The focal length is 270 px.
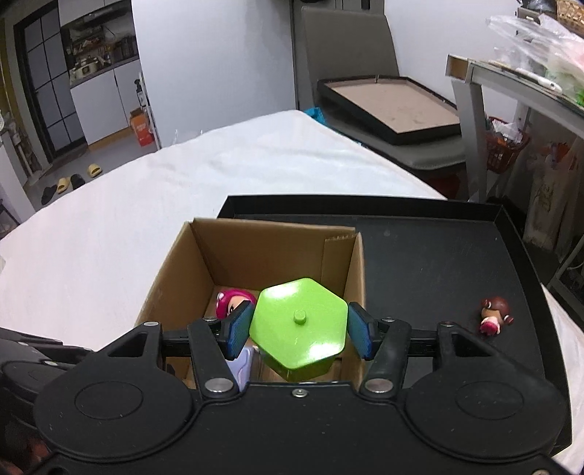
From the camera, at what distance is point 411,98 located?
743mm

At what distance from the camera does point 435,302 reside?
26.5cm

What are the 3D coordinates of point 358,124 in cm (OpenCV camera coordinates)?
(15.0, -30.0, 64.7)

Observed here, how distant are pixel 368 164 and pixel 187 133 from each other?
1240mm

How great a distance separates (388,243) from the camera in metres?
0.327

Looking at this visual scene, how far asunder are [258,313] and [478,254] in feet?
1.014

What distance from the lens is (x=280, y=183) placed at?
0.444 metres

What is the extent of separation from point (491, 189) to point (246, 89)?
1374 mm

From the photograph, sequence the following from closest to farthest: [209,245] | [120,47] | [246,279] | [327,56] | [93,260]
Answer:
[209,245], [246,279], [93,260], [327,56], [120,47]

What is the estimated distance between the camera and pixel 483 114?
36.3cm

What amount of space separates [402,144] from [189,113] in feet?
4.095

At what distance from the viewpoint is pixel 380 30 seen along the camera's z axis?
2.421ft

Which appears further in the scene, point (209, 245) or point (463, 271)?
point (463, 271)

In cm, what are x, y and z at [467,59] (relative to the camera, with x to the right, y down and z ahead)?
(24.4, -26.5, 27.6)

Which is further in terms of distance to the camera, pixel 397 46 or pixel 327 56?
pixel 397 46

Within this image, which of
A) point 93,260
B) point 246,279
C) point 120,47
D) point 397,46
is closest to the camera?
point 246,279

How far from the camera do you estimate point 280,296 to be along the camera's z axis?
133mm

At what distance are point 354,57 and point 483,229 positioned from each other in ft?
2.386

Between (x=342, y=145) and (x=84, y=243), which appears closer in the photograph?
(x=84, y=243)

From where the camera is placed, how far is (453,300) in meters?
0.265

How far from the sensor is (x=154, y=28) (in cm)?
92.0

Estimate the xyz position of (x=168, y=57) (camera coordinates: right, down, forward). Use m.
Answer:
(-0.693, -0.964, 1.069)

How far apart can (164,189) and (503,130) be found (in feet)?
2.701
